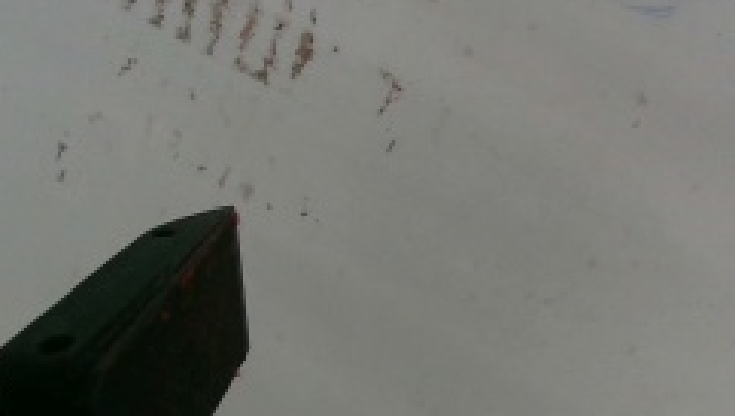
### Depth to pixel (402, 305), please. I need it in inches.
9.6

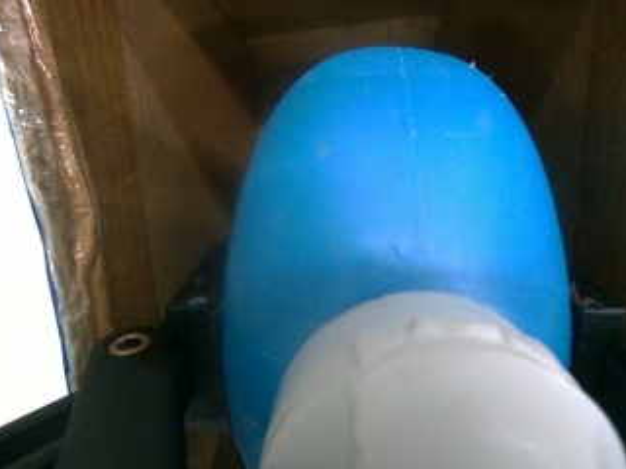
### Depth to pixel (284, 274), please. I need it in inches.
2.9

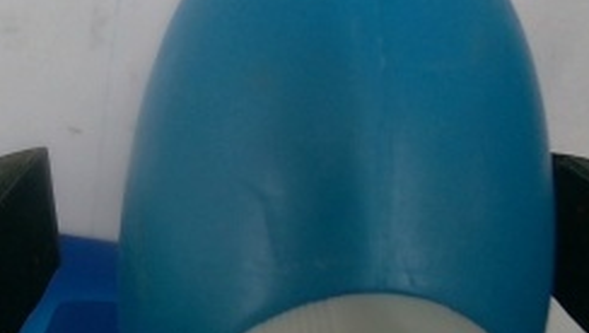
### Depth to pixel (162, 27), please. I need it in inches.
7.9

